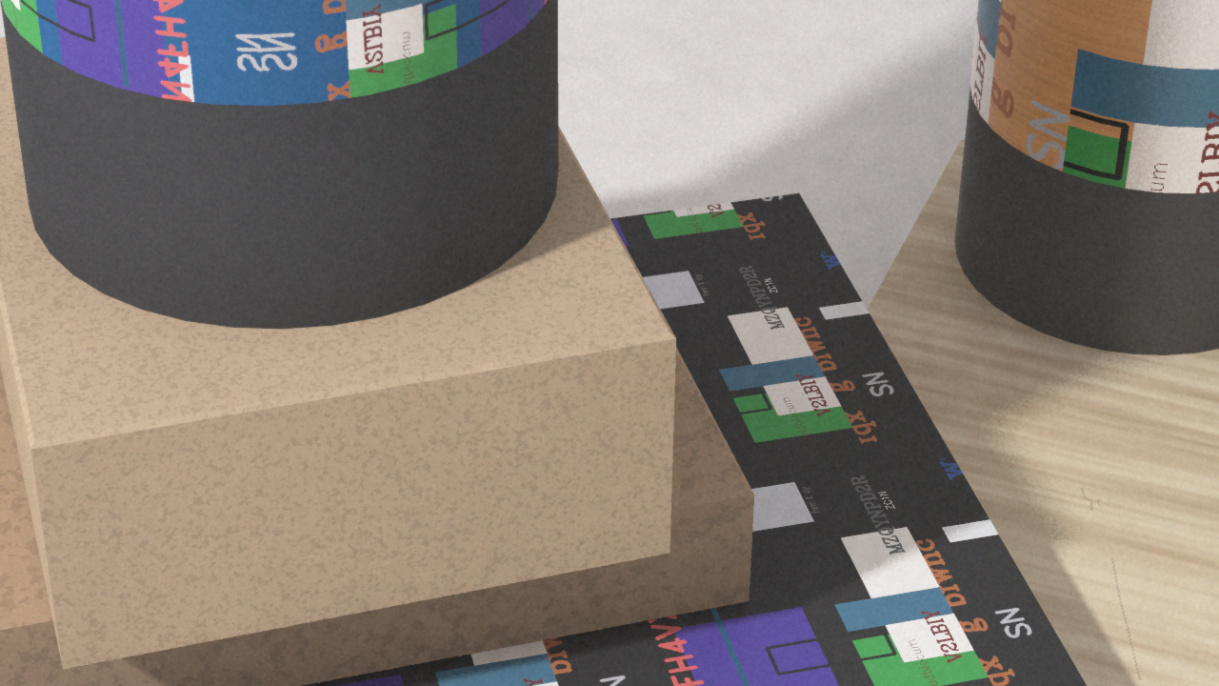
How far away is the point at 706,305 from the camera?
1.791 feet

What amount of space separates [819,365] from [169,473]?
166 mm

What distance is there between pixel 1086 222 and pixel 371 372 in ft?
0.639

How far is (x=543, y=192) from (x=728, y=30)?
0.811 feet

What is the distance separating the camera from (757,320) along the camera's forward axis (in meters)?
0.542

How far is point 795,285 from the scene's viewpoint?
552mm

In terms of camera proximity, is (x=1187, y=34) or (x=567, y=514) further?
(x=1187, y=34)

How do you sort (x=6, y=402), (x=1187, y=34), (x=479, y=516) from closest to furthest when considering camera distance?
(x=479, y=516) → (x=6, y=402) → (x=1187, y=34)

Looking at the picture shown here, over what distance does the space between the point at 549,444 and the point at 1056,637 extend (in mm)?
103

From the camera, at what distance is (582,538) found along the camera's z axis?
1.428 ft

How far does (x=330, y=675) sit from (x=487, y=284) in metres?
0.075

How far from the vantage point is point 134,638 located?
0.420 meters

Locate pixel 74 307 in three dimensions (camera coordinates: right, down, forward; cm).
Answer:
(-8.3, -0.6, 42.1)

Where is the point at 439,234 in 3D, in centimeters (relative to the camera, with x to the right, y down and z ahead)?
(-2.6, -1.7, 41.7)

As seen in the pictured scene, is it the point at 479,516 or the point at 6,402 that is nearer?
the point at 479,516

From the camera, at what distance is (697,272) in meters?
0.555

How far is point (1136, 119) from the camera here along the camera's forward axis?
531 millimetres

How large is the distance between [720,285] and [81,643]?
18.0 cm

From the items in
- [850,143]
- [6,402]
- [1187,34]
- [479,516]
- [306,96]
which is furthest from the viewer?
[850,143]

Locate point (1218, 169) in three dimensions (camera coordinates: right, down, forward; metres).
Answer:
(0.121, -0.034, 0.536)

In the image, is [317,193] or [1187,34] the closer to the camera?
[317,193]

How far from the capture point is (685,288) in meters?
0.551

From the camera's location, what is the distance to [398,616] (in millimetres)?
451
